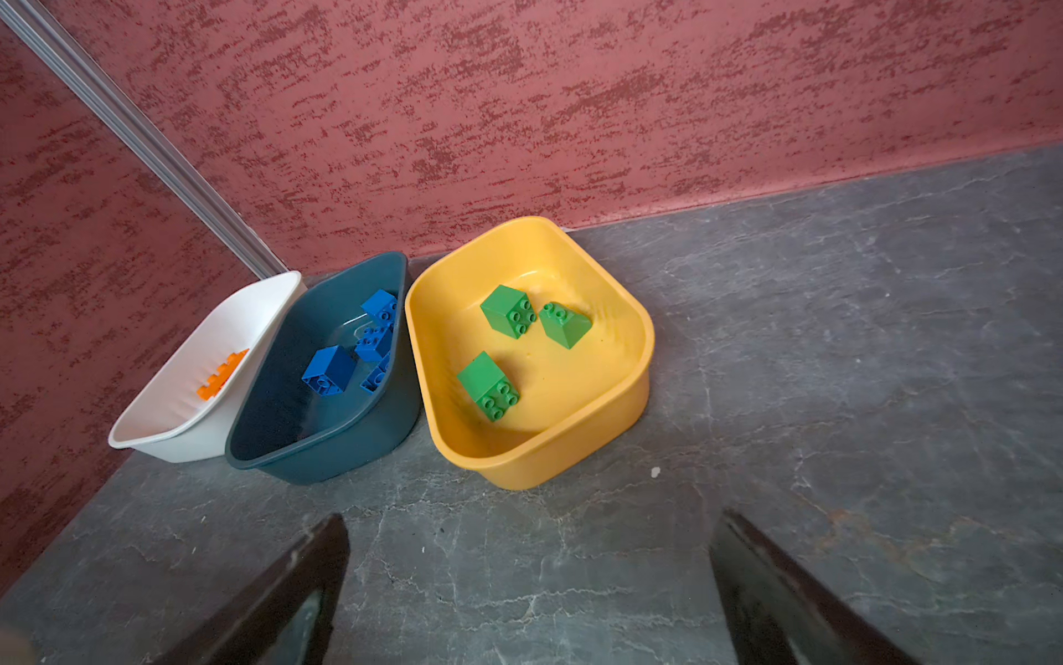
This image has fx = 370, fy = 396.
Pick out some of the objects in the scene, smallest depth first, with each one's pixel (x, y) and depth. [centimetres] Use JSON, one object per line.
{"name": "yellow plastic bin", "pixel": [573, 402], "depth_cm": 29.9}
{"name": "green toy block", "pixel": [483, 380], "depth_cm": 30.6}
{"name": "green toy block", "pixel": [565, 326], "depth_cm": 32.1}
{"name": "green toy block", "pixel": [509, 311], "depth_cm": 35.0}
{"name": "dark blue plastic bin", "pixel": [283, 430], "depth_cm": 37.3}
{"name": "blue toy block", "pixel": [330, 370], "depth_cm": 40.2}
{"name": "blue toy block", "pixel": [375, 343], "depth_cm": 41.7}
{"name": "blue toy block", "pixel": [382, 306], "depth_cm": 44.3}
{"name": "white plastic bin", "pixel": [168, 421], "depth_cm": 45.8}
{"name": "orange toy block", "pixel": [215, 382], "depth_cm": 49.5}

